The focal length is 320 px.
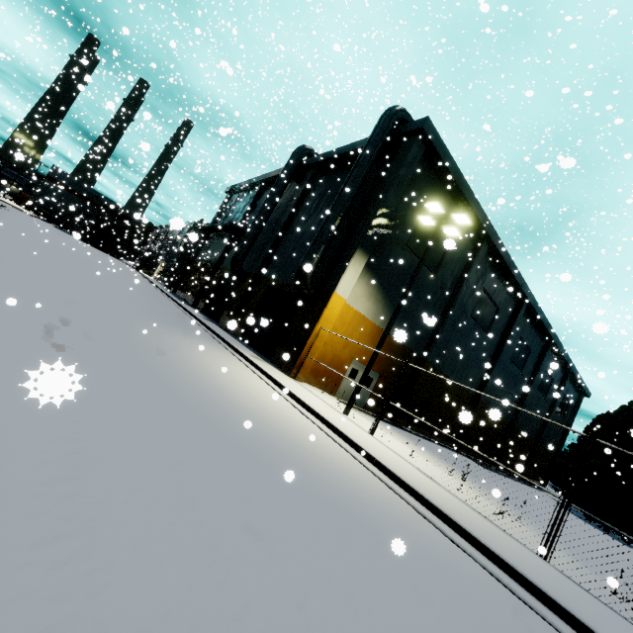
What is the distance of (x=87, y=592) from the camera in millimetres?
1926

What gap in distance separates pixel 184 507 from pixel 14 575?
1405 millimetres

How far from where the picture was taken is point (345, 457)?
792cm

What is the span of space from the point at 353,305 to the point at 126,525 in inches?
636

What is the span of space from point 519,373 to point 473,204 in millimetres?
21435

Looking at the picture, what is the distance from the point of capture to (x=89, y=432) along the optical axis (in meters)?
3.48

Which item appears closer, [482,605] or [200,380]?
[482,605]

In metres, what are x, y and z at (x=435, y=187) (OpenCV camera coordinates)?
(7.52, -8.14, 19.97)

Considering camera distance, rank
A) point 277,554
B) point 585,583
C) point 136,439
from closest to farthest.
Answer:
point 277,554 → point 136,439 → point 585,583

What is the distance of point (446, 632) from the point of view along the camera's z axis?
331 cm

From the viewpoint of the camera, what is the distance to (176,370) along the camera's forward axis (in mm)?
7676

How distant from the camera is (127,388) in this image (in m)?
5.16

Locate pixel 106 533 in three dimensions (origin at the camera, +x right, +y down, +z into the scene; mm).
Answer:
(-1582, 1634, 2383)

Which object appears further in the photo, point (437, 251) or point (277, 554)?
point (437, 251)

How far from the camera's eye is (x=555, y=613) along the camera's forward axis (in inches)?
197

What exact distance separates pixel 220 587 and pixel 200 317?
21.9m

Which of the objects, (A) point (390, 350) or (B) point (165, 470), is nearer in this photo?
(B) point (165, 470)

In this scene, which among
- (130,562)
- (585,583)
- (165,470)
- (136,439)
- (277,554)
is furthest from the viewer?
(585,583)

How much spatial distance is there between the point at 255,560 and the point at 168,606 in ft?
3.13

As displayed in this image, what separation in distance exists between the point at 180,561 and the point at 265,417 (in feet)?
17.0

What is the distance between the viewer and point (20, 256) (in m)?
11.6

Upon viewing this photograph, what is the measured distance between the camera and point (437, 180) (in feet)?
65.4

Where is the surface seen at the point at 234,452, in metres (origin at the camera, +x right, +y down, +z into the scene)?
(-1.27, 2.11, 4.91)
